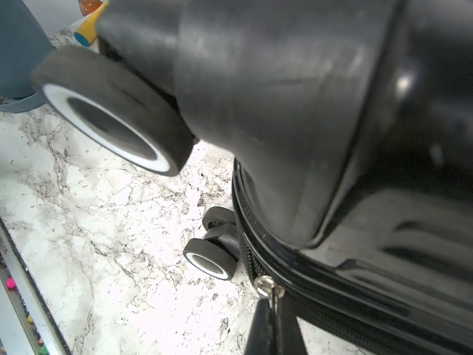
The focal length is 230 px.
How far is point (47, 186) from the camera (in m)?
0.308
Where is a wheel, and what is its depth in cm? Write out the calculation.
Pixel: (212, 259)
Endpoints: (186, 245), (234, 271)
Span in the image = √((234 − 186)² + (271 − 245)²) = 55 px
Real span ≈ 5.3 cm
Depth = focal length × real span ÷ span in the image = 230 × 5.3 ÷ 55 = 22.2 cm
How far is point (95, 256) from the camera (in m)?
0.267
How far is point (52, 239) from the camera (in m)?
0.278
